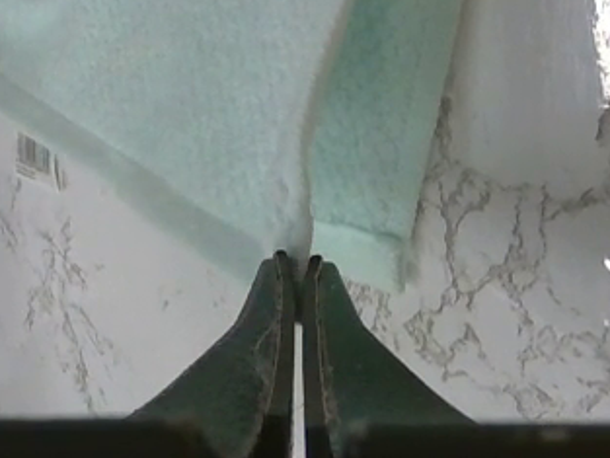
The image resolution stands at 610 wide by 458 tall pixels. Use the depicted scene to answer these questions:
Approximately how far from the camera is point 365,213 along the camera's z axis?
0.595 ft

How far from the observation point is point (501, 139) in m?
0.154

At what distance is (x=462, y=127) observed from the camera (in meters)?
0.159

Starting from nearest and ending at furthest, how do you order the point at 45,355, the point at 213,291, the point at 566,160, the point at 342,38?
the point at 566,160 → the point at 342,38 → the point at 213,291 → the point at 45,355

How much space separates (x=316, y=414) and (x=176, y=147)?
15.2 cm

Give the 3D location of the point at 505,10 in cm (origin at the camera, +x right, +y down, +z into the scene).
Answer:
(3.9, -4.2, 14.3)

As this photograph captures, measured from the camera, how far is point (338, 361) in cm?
9.5

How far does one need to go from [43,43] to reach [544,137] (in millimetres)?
173

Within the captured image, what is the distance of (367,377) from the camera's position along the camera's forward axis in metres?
0.090

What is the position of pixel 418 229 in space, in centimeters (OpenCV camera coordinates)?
(2.6, 0.0, 17.6)

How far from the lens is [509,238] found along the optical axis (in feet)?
0.527

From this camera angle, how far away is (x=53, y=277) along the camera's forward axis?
312 mm

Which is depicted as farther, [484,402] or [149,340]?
[149,340]

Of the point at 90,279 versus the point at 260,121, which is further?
the point at 90,279

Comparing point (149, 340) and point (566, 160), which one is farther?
point (149, 340)

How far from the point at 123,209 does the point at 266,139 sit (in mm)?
84

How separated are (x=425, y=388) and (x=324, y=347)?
0.058 ft

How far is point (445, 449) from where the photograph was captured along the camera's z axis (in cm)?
3.4

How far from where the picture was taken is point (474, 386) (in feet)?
0.595

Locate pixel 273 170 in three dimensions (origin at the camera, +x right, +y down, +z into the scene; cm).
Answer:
(-0.8, -1.5, 19.6)

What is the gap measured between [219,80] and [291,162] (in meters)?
0.031

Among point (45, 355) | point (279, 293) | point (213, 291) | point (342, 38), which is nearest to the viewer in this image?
point (279, 293)

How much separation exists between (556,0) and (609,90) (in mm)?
19
